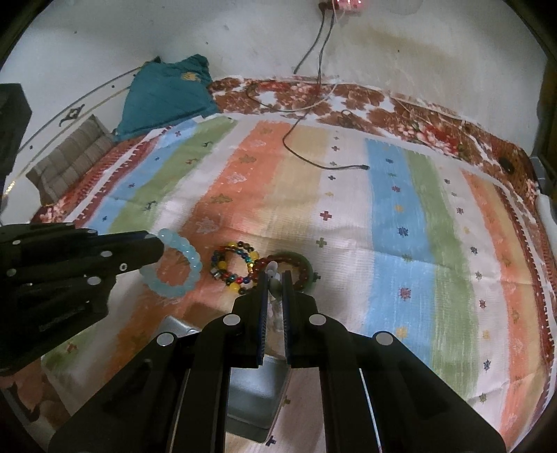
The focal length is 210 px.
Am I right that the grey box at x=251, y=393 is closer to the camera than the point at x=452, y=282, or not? Yes.
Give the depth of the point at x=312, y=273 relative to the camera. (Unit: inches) Roughly 11.4 inches from the viewpoint.
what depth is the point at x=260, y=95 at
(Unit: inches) I'd estimate 27.9 inches.
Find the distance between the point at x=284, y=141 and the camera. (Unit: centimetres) I'd say 50.7 centimetres.
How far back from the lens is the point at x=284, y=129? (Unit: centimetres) Looks like 54.9 centimetres.
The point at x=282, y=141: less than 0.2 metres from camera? No.
